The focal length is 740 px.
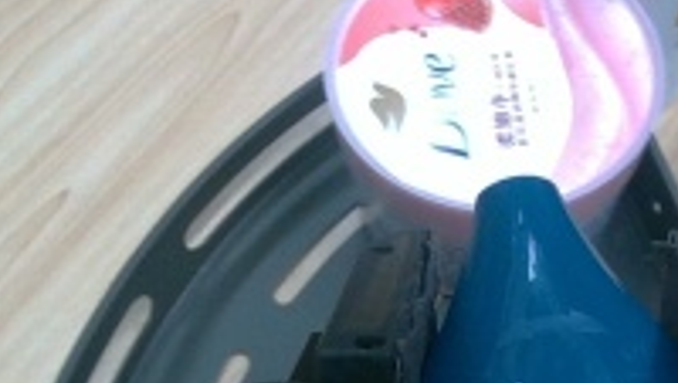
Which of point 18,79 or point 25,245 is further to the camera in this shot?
point 18,79

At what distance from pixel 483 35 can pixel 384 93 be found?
1.32 inches

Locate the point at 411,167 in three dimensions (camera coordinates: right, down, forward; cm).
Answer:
(2.0, -0.6, 19.6)

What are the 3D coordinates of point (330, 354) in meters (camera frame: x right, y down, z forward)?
(-0.001, 0.017, 0.076)

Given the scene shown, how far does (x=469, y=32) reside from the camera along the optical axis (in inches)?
8.39

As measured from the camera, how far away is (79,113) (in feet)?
1.015

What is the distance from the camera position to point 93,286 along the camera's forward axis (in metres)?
0.273

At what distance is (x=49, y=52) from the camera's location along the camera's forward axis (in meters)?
0.326

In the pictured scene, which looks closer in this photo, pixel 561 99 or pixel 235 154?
pixel 561 99

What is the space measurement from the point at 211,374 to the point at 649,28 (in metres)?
0.175

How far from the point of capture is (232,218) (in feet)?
0.880

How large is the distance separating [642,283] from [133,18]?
229 millimetres

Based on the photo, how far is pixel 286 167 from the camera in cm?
27.5

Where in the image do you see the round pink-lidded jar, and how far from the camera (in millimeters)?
[496,72], 205 millimeters

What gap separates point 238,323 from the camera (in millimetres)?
256

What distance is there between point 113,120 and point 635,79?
0.648 ft

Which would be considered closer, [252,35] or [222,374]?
[222,374]

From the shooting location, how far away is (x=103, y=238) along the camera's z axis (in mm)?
281
